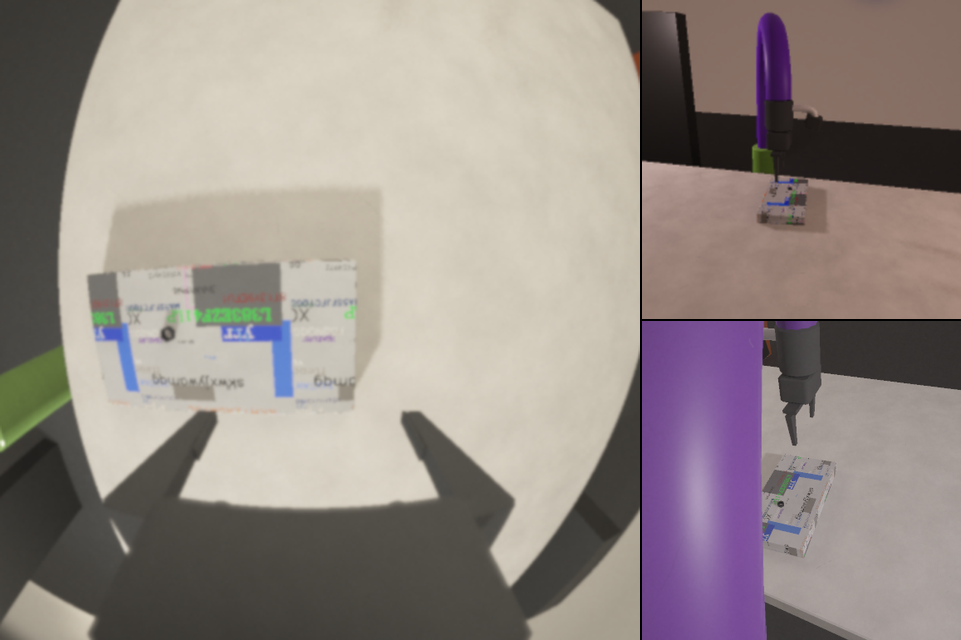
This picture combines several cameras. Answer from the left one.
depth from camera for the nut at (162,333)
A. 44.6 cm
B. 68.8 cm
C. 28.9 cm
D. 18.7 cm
D

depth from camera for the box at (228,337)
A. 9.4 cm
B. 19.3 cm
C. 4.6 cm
B

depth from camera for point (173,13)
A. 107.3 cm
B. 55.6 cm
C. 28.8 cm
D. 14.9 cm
D

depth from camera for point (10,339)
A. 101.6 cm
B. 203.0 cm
A

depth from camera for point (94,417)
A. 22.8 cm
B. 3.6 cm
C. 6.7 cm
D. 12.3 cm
A

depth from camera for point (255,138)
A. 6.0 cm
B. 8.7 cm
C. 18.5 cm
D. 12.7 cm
C

